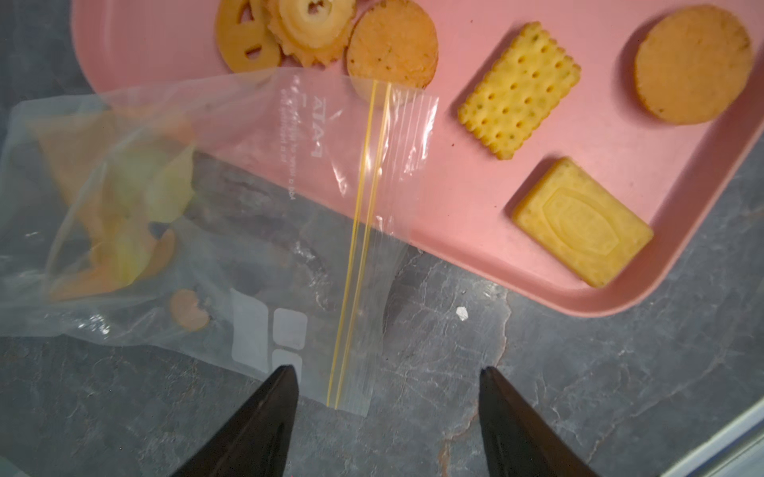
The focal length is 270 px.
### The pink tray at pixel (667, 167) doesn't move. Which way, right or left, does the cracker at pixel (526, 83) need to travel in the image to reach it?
right

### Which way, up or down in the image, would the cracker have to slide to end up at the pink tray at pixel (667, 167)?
down

